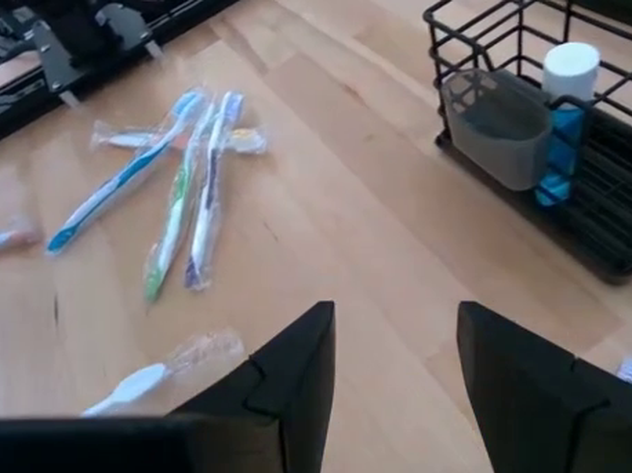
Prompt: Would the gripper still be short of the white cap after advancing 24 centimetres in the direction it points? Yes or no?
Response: no

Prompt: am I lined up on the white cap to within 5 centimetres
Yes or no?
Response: no

